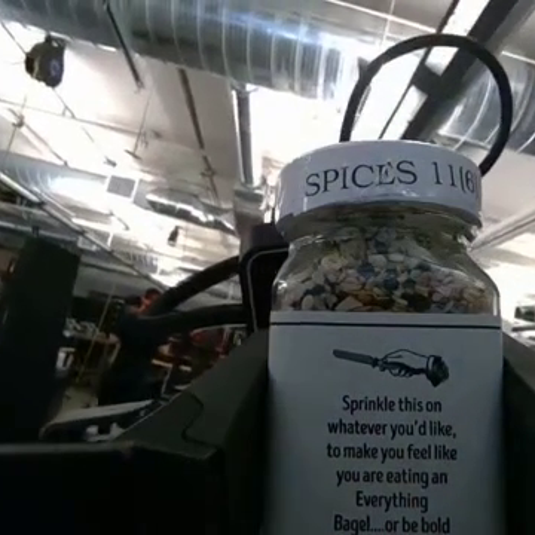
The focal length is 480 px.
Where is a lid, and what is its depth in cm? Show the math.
Pixel: (351, 173)
Opposite edges: (279, 189), (478, 180)
Apparent size = √((478 - 279)² + (189 - 180)²) = 199 px
True size ≈ 3.9 cm
Distance from the camera = focal length · true size / apparent size = 480 · 3.9 / 199 = 9.4 cm
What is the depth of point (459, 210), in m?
0.089
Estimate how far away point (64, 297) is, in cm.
312.7
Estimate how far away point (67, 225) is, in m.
4.826
